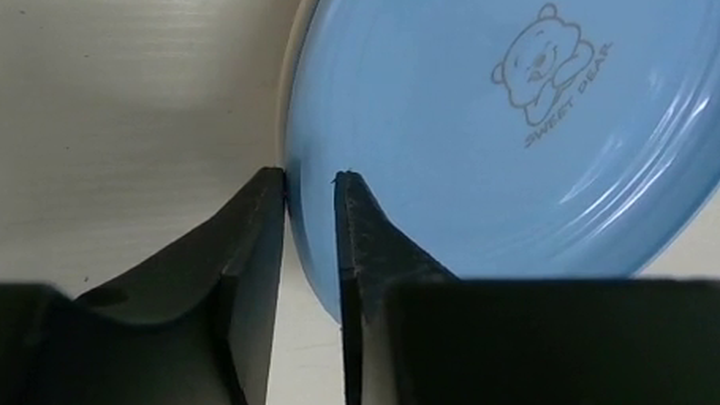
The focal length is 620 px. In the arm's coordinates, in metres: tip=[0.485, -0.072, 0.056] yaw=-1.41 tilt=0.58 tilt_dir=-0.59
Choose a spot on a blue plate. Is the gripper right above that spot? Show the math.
Blue plate: pixel (556, 26)
Where the gripper would land: (291, 160)
Gap right in the picture ≈ 0.093 m
Gap up in the picture ≈ 0.020 m
Picture right, in the arm's axes = (cos(yaw), sin(yaw)) = (cos(-1.41), sin(-1.41)) = (0.160, -0.987)
Picture up, in the arm's axes = (-sin(yaw), cos(yaw)) = (0.987, 0.160)
Move = gap right * picture right + gap up * picture up = 0.093 * (0.160, -0.987) + 0.020 * (0.987, 0.160) = (0.035, -0.089) m
Goal = tip + move = (0.485, -0.072) + (0.035, -0.089) = (0.520, -0.161) m
Distance to move = sqrt(0.035^2 + (-0.089)^2) = 0.096 m
Lined up (within 0.02 m)? 0.096 >= 0.02, so no
